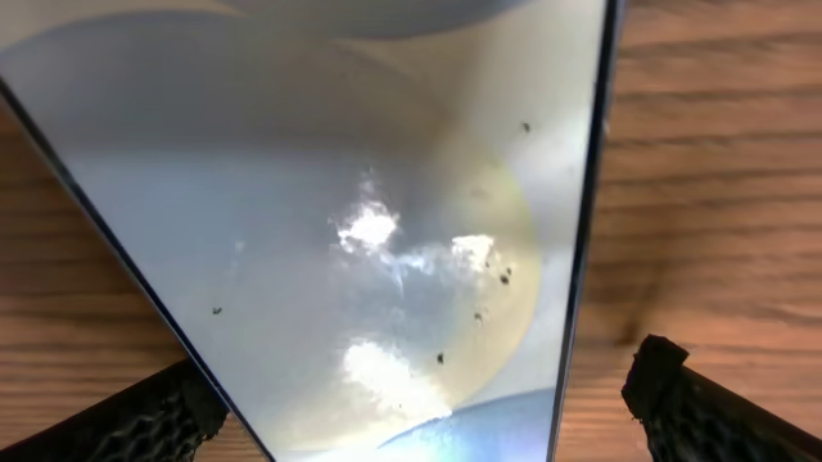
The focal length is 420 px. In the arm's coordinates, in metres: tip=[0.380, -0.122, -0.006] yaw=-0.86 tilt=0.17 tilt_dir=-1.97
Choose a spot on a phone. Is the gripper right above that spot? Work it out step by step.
Phone: pixel (384, 231)
Going straight down, the gripper lands at: (407, 379)
Offset right in the picture ~ -0.003 m
Offset up in the picture ~ 0.041 m
Picture right, in the arm's axes = (cos(yaw), sin(yaw)) = (cos(-0.86), sin(-0.86)) = (0.652, -0.758)
Picture up, in the arm's axes = (-sin(yaw), cos(yaw)) = (0.758, 0.652)
Move = offset right * picture right + offset up * picture up = -0.003 * (0.652, -0.758) + 0.041 * (0.758, 0.652) = (0.029, 0.029) m
New position = tip + move = (0.380, -0.122) + (0.029, 0.029) = (0.409, -0.093) m
Distance to move = sqrt(0.029**2 + 0.029**2) = 0.041 m
Lined up (within 0.02 m)? 0.041 >= 0.02, so no
